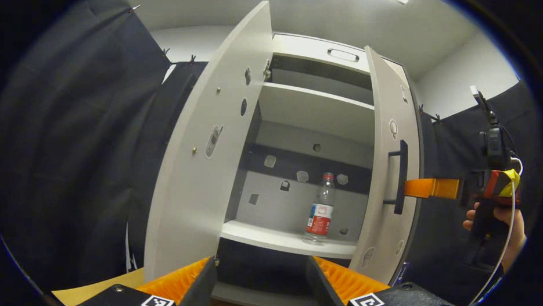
1. The surface at (187,278) vs the surface at (346,50): is the first one nearer the camera? Write 1 for yes and 0 for no.
1
2. Check which of the surface at (204,220) and the surface at (223,67) is farther from the camera.
the surface at (204,220)
3. does the camera sit more than 2 m from the surface at (358,207)
Write 1 for yes and 0 for no.
0
4. Depth to the surface at (110,232), please. Give it in meters. A rough figure will do.
approx. 0.56 m
5. Where along the depth axis is the surface at (251,238), counting from the camera, in meters? A rough figure will do.
approx. 0.38 m
6. How far is the surface at (251,238) from the surface at (110,232), in meters? A rough figure will do.
approx. 0.78 m
7. What is the Euclidean distance between the surface at (204,220) and the surface at (346,50), in meters? A rough figure will do.
approx. 0.73 m
8. dist the surface at (223,67) to the surface at (187,278), in meters? A rough figure will do.
approx. 0.27 m
